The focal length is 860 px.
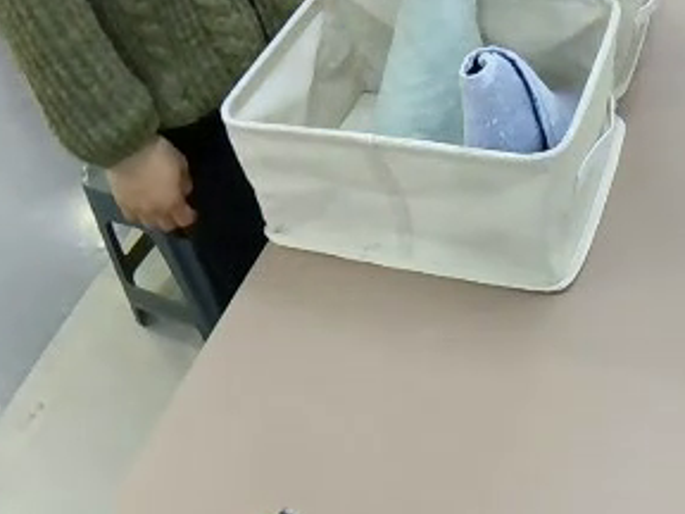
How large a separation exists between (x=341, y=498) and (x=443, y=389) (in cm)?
11.0

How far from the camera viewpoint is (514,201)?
0.59 m

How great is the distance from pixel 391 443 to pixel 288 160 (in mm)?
227

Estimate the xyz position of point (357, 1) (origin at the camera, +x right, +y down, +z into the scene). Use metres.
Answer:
(0.011, -0.239, 0.786)

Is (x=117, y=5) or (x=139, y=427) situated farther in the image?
(x=139, y=427)

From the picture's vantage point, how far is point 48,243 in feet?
7.35

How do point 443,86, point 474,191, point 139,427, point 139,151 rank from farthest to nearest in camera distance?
point 139,427, point 139,151, point 443,86, point 474,191

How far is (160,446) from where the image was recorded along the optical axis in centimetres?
64.0

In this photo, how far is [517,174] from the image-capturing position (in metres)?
0.57

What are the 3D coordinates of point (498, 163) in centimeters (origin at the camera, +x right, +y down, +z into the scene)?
(10.3, -6.3, 56.8)

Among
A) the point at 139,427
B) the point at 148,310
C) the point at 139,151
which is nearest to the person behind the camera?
the point at 139,151

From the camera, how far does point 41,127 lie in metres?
2.63

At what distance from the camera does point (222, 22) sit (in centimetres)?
81.0

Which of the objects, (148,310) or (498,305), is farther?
(148,310)

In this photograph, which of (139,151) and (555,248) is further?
(139,151)

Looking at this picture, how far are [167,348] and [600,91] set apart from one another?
141.9 cm

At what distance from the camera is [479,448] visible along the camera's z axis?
0.58m

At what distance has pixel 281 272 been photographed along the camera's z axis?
0.73 metres

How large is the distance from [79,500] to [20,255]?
833 mm

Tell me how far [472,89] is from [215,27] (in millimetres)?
339

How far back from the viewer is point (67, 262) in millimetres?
2166

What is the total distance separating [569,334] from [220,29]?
442mm

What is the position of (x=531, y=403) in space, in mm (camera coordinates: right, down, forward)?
(132, 103, 592)
